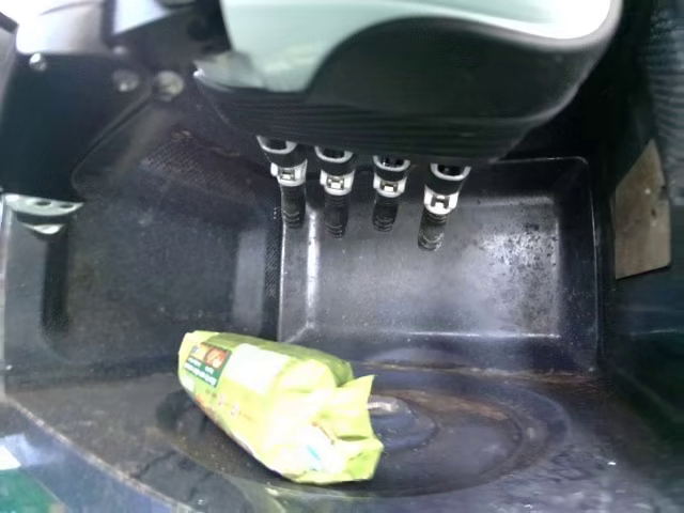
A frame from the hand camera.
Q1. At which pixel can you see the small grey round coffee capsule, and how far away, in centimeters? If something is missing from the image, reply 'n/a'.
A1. n/a

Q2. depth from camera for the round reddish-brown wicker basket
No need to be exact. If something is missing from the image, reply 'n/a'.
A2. n/a

